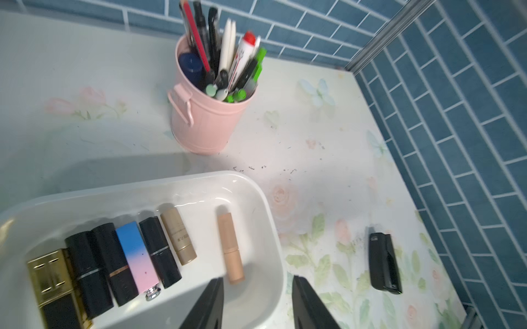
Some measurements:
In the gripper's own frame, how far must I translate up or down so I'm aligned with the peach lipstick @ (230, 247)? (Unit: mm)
Down by 106mm.
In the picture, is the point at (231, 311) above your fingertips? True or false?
False.
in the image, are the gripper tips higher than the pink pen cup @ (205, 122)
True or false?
False.
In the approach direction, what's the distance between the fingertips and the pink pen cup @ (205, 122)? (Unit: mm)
161mm.
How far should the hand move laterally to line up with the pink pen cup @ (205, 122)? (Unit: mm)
Left by 62mm.
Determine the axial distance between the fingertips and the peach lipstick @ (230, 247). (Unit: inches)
4.7in.
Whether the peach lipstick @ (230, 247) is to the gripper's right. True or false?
False.
